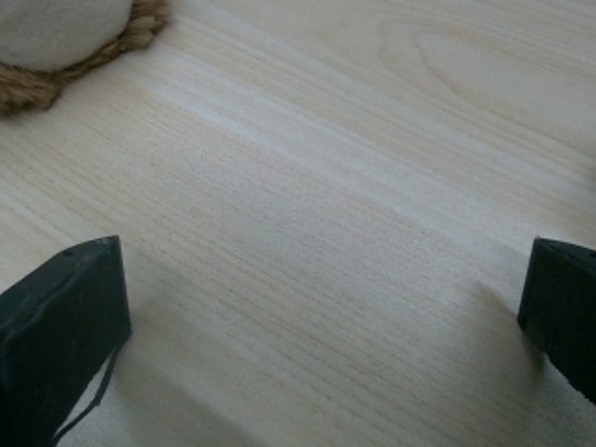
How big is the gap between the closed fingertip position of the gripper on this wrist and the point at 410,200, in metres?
0.029

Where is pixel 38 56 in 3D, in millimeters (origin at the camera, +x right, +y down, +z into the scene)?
(-75, -48, 114)

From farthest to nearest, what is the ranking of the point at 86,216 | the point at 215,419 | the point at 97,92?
the point at 97,92
the point at 86,216
the point at 215,419

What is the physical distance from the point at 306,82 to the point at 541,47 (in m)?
0.083

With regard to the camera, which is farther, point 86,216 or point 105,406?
point 86,216

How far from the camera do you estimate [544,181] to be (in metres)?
0.116

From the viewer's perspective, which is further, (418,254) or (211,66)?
(211,66)

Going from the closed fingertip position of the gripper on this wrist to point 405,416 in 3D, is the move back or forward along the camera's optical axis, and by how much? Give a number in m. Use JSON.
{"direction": "back", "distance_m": 0.024}

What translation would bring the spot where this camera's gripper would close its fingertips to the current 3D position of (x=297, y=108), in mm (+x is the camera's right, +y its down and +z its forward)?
(-6, -42, 14)

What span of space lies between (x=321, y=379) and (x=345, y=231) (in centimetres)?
3.7

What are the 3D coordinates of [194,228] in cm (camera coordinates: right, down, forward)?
(-2.8, 0.1, 10.7)

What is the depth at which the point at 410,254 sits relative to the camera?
10.5 centimetres

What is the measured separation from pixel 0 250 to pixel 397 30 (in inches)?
5.58

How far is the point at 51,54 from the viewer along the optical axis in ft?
0.380

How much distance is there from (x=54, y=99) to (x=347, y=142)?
9.3 centimetres

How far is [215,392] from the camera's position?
0.089 m

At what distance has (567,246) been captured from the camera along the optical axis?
0.078m

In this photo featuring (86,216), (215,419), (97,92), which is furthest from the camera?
(97,92)

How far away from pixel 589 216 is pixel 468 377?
0.058 metres

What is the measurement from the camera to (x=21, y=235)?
0.105 meters

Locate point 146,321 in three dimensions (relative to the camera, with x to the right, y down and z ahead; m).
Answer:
(-0.036, 0.023, 0.096)

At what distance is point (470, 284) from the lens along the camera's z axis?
0.102 metres

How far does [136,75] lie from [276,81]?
46mm

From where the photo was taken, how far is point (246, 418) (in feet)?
0.286

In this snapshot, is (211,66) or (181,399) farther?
(211,66)

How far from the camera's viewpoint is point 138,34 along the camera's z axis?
0.134 meters

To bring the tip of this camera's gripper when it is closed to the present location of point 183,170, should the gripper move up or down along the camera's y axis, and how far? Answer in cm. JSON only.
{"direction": "up", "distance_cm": 2.2}
